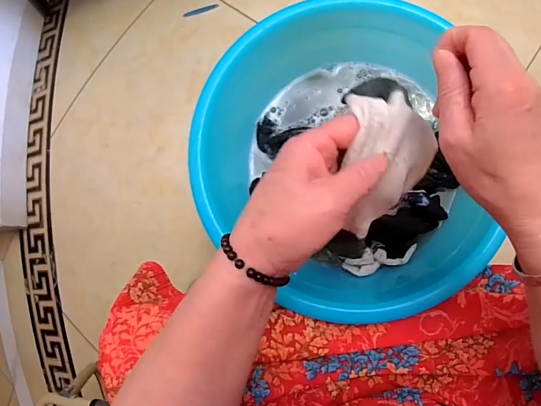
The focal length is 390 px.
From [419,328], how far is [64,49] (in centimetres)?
103.5

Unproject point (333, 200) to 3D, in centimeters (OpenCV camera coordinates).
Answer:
(3.6, -0.2, 22.2)

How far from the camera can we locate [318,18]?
1.344 ft

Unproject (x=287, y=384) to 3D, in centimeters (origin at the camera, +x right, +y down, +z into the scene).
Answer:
(1.0, 18.2, 36.4)

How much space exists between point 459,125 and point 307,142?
9.2 centimetres

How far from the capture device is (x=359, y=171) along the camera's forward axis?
0.232 metres

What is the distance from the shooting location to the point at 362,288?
0.454 meters

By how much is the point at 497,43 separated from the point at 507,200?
0.091 metres

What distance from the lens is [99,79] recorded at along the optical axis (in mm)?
847

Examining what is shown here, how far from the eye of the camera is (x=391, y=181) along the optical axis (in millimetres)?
269

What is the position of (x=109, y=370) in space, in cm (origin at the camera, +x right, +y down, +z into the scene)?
(-14.9, 14.5, 30.1)

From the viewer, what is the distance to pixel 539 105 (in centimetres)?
16.9

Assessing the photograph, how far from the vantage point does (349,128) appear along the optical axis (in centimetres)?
24.3

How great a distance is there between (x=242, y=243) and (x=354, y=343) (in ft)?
0.736

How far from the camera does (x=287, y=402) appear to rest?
381 millimetres

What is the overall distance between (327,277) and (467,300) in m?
0.160

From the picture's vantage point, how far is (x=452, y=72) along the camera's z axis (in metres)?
0.200
